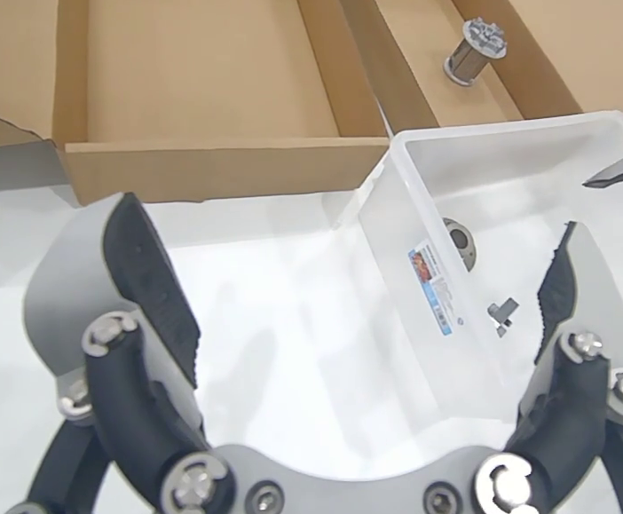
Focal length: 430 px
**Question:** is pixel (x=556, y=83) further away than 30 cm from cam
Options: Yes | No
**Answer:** Yes

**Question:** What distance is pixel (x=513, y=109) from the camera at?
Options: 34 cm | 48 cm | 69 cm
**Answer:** 48 cm

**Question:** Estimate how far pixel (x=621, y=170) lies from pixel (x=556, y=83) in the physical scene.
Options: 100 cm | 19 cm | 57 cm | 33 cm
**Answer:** 19 cm

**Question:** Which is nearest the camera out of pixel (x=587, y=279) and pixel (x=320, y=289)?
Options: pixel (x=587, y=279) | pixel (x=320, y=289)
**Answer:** pixel (x=587, y=279)

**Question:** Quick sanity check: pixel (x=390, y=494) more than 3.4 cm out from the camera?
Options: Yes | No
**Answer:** Yes

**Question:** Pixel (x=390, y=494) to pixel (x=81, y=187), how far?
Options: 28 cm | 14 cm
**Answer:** 28 cm

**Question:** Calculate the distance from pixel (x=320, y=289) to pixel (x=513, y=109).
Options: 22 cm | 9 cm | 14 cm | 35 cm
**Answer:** 35 cm

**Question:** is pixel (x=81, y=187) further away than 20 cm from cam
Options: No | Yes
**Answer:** Yes

